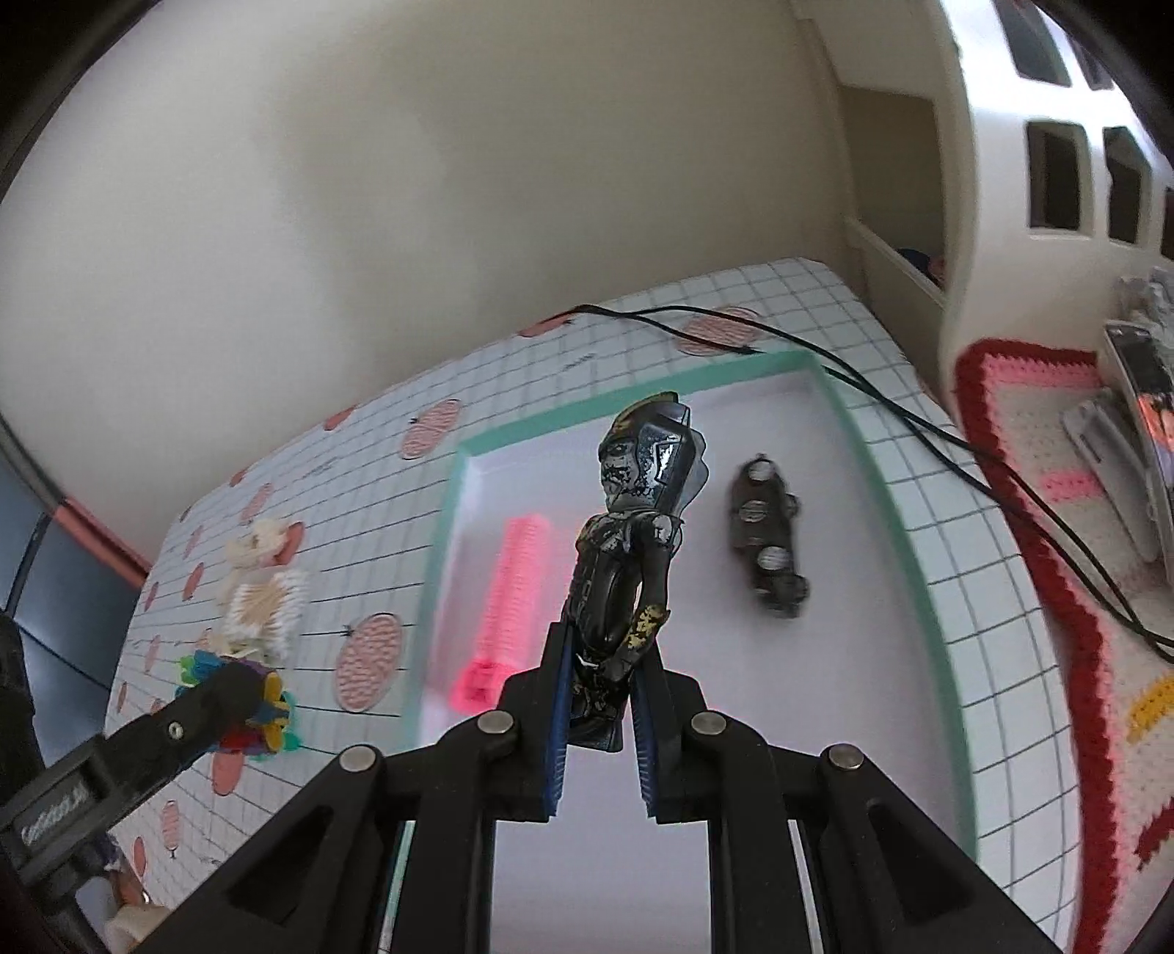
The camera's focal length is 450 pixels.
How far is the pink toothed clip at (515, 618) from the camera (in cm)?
21.2
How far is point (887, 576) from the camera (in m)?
0.167
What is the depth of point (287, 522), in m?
0.404
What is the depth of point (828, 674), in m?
0.158
